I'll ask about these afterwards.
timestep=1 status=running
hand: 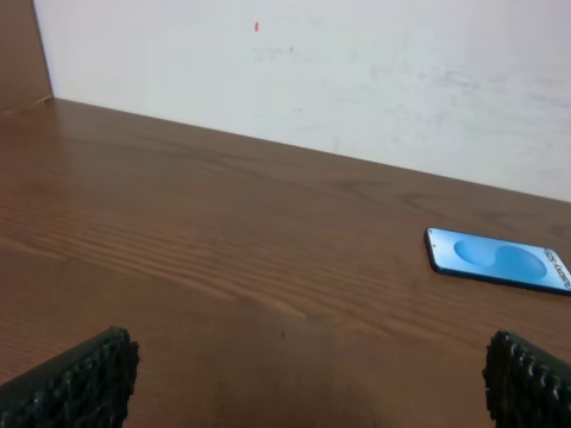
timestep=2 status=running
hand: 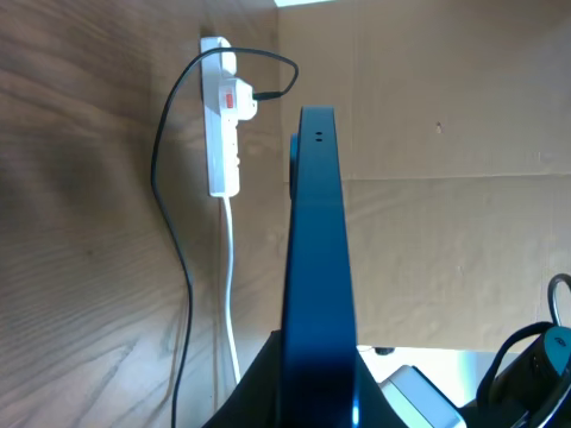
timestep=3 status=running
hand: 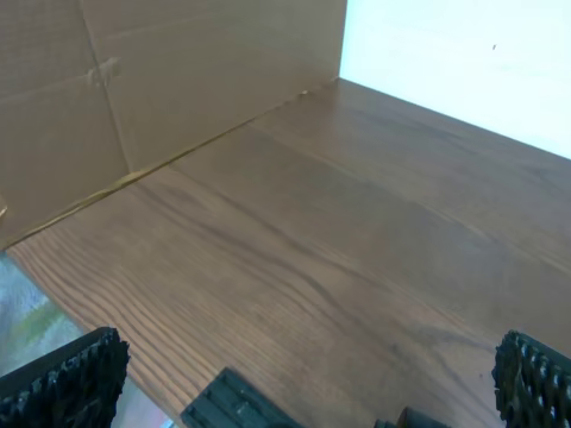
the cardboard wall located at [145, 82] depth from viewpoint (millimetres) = 588
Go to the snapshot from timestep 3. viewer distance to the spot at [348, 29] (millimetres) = 899
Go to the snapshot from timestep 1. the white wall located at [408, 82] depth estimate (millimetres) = 530
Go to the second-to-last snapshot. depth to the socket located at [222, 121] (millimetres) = 508
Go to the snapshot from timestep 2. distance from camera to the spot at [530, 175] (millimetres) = 782
